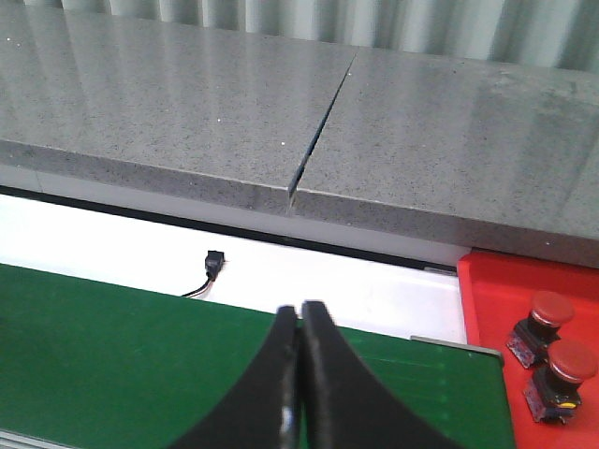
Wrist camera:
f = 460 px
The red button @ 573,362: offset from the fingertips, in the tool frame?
22.1 cm right / 17.6 cm down / 21.7 cm forward

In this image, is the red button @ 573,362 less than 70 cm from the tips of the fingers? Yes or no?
yes

